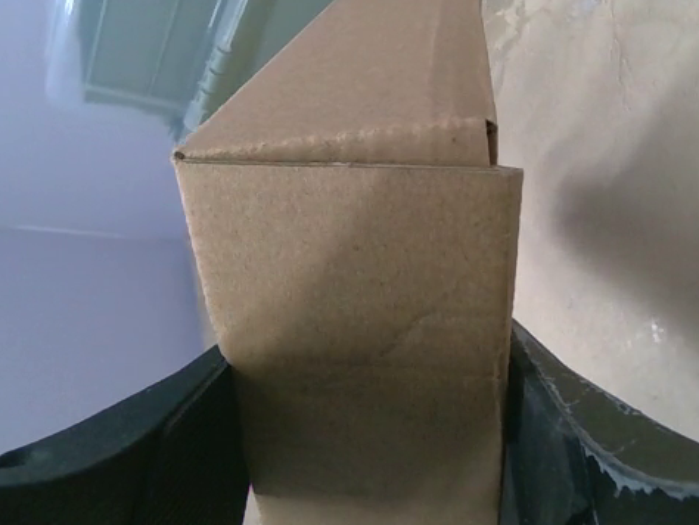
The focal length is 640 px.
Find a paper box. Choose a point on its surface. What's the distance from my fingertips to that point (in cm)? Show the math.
Where the fingertips would meet: at (385, 325), depth ≈ 14.8 cm
Paper box: at (351, 193), depth ≈ 9.2 cm
Forward = object depth - fingertip depth = 9.2 - 14.8 = -5.6 cm
Right of the fingertips ≈ -0.2 cm
Down from the fingertips ≈ -2.8 cm
Total distance = √(forward² + right² + down²) = √((-5.6)² + (-0.2)² + (-2.8)²) = 6.3 cm
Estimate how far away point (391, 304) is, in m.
0.099
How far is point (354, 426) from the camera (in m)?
0.111
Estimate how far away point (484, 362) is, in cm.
10.2
